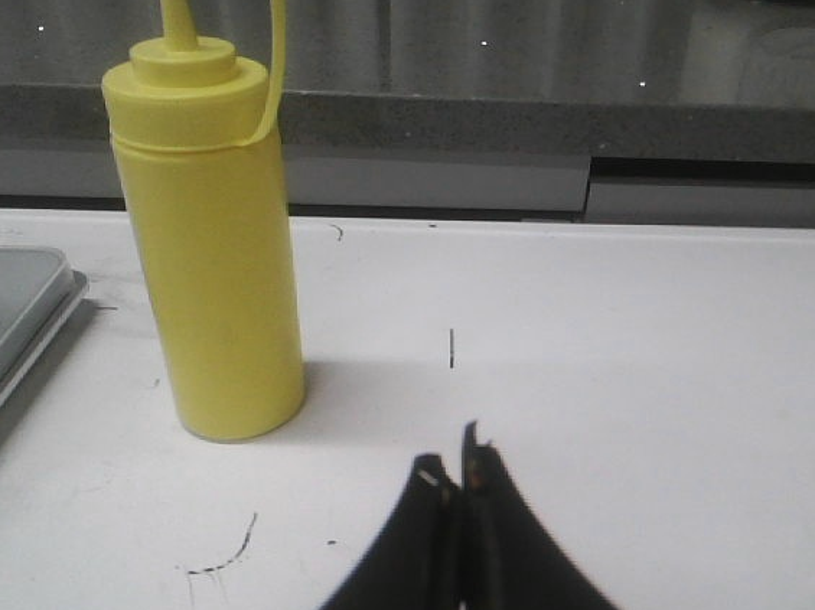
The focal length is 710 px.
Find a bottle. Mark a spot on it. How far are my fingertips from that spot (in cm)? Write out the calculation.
Where the fingertips would meet: at (464, 507), depth ≈ 11.7 cm
Bottle: at (192, 105), depth ≈ 25.8 cm
Forward = object depth - fingertip depth = 25.8 - 11.7 = 14.1 cm
Right of the fingertips ≈ -9.4 cm
Down from the fingertips ≈ -10.6 cm
Total distance = √(forward² + right² + down²) = √(14.1² + (-9.4)² + (-10.6)²) = 20.0 cm
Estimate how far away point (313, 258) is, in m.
0.487
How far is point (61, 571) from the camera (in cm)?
27.4
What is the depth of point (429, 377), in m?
0.383
